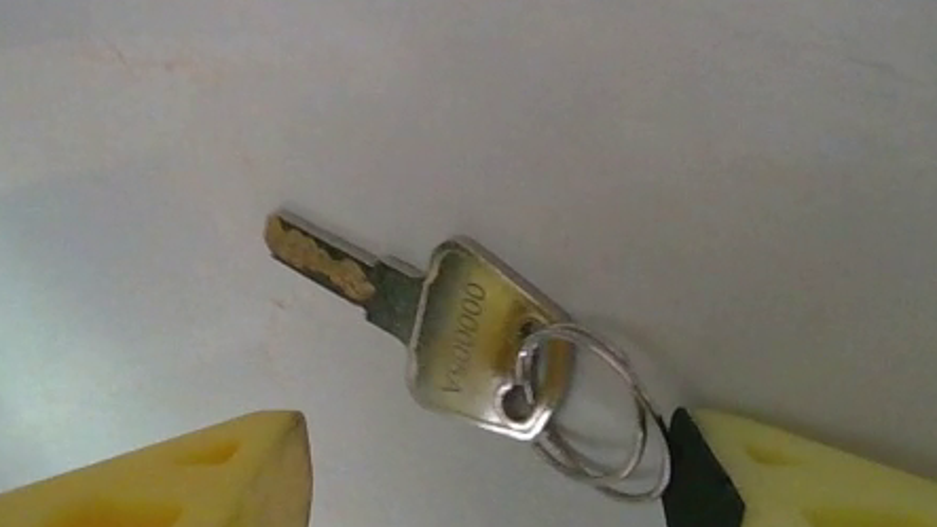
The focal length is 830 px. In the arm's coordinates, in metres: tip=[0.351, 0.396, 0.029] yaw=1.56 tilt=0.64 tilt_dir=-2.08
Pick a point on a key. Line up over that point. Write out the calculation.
Key: pixel (443, 324)
Where the gripper would land: (539, 413)
Offset right in the image: about -0.015 m
Offset up in the image: about 0.009 m
Image right, in the arm's axes = (cos(yaw), sin(yaw)) = (cos(1.56), sin(1.56)) = (0.011, 1.000)
Image up, in the arm's axes = (-sin(yaw), cos(yaw)) = (-1.000, 0.011)
Move = offset right * image right + offset up * image up = -0.015 * (0.011, 1.000) + 0.009 * (-1.000, 0.011) = (-0.009, -0.015) m
Target = tip + move = (0.351, 0.396) + (-0.009, -0.015) = (0.342, 0.381) m
Length of the move = sqrt((-0.009)^2 + (-0.015)^2) = 0.017 m
Lined up before moving (within 0.02 m)? 0.017 < 0.02, so yes
